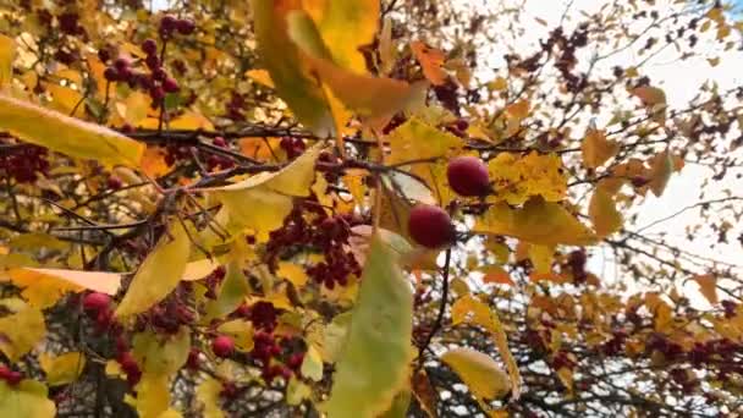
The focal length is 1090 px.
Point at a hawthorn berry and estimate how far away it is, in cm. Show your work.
Pixel: (430, 226)
Endpoints: (411, 212), (453, 241)
Span in pixels = √((453 − 411)² + (241 − 212)²) = 51 px
True span ≈ 1.5 cm
Distance = focal length × true span / span in pixels = 1090 × 1.5 / 51 = 32.1 cm
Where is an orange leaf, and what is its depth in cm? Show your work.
Pixel: (430, 61)
Endpoints: (416, 40), (442, 83)
Span in pixels = √((442 − 416)² + (83 − 40)²) = 50 px
True span ≈ 2.6 cm
Distance = focal length × true span / span in pixels = 1090 × 2.6 / 50 = 56.7 cm
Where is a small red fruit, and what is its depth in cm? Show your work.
Pixel: (468, 176)
Endpoints: (449, 163), (489, 190)
Span in pixels = √((489 − 449)² + (190 − 163)²) = 48 px
True span ≈ 1.5 cm
Distance = focal length × true span / span in pixels = 1090 × 1.5 / 48 = 34.1 cm
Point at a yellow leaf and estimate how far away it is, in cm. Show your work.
Pixel: (535, 224)
Endpoints: (479, 216), (595, 236)
Span in pixels = √((595 − 479)² + (236 − 216)²) = 118 px
True span ≈ 3.9 cm
Distance = focal length × true span / span in pixels = 1090 × 3.9 / 118 = 36.0 cm
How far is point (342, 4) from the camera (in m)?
0.288
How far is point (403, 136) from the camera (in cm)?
35.5
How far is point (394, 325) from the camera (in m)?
0.274
